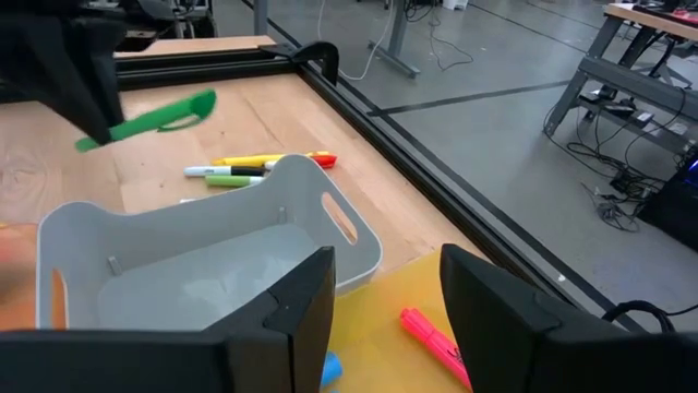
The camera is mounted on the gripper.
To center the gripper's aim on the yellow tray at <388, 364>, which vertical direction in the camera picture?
down
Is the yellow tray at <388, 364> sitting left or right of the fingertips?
right
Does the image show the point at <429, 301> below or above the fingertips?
below
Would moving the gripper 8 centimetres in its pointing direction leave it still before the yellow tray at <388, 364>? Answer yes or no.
yes
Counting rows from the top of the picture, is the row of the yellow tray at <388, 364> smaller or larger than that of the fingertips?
larger
